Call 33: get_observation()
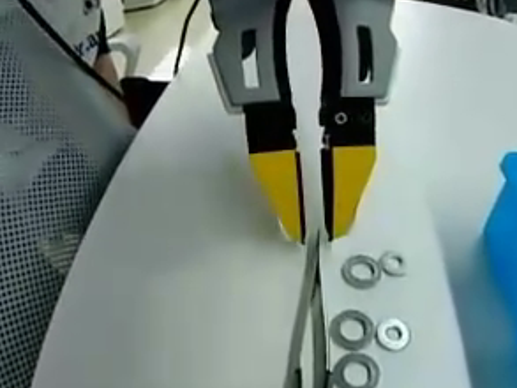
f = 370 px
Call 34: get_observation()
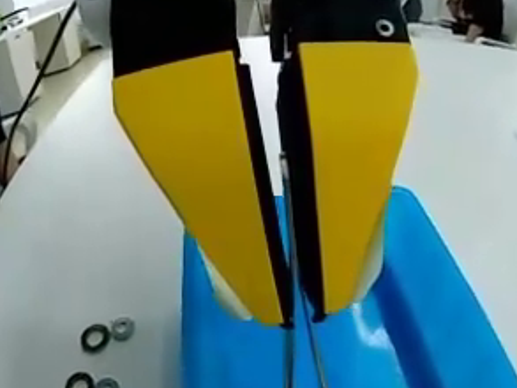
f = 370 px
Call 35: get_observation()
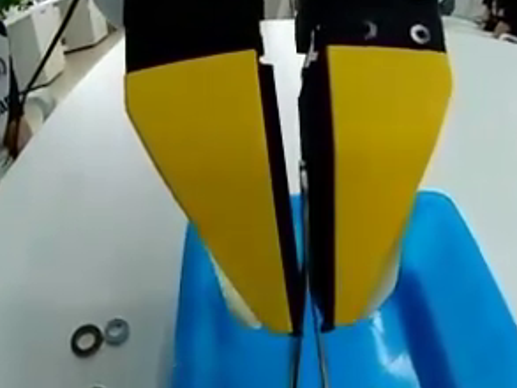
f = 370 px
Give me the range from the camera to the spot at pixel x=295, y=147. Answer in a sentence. In camera coordinates, the spot at pixel x=295, y=147 has a depth of 11.6 inches.
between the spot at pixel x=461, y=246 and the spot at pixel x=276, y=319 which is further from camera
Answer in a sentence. As for the spot at pixel x=461, y=246 and the spot at pixel x=276, y=319, the farther away is the spot at pixel x=461, y=246.
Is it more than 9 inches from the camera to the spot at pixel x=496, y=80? Yes
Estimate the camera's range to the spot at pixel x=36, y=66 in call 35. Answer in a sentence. The camera depth at the spot at pixel x=36, y=66 in call 35 is 110.1 inches.
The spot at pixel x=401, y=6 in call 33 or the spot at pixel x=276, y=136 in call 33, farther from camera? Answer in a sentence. Of the spot at pixel x=401, y=6 in call 33 and the spot at pixel x=276, y=136 in call 33, the one farther from the camera is the spot at pixel x=401, y=6 in call 33.
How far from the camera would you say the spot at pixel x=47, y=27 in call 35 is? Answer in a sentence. Seen from the camera, the spot at pixel x=47, y=27 in call 35 lies at a depth of 108.8 inches.
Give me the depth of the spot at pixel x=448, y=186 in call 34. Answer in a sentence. The spot at pixel x=448, y=186 in call 34 lies at roughly 11.0 inches from the camera.
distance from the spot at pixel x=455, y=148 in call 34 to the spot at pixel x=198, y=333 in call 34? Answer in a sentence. Measured in 3D, the distance from the spot at pixel x=455, y=148 in call 34 to the spot at pixel x=198, y=333 in call 34 is 11.9 inches.
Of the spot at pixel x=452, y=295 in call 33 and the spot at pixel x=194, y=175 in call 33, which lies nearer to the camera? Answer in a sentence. Measured from the camera, the closer of the spot at pixel x=452, y=295 in call 33 and the spot at pixel x=194, y=175 in call 33 is the spot at pixel x=452, y=295 in call 33.
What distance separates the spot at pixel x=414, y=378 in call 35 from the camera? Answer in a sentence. The distance from the camera to the spot at pixel x=414, y=378 in call 35 is 5.5 inches.
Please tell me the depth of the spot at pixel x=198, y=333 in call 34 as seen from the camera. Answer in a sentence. The camera is separated from the spot at pixel x=198, y=333 in call 34 by 5.8 inches.
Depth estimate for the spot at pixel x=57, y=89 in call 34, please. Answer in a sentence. The spot at pixel x=57, y=89 in call 34 appears at a camera distance of 124.3 inches.
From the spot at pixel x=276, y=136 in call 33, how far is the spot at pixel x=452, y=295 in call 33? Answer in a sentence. The Euclidean distance from the spot at pixel x=276, y=136 in call 33 to the spot at pixel x=452, y=295 in call 33 measures 4.4 inches.
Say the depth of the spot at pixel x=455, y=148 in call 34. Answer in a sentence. The distance between the lens and the spot at pixel x=455, y=148 in call 34 is 12.9 inches.
